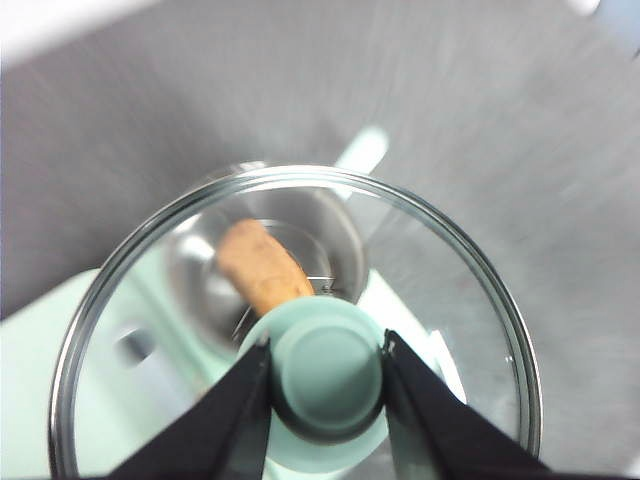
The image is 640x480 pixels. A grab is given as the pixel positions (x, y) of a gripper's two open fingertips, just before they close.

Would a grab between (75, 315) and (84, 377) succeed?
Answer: No

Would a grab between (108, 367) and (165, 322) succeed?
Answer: Yes

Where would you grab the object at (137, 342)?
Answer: [[136, 317], [148, 378]]

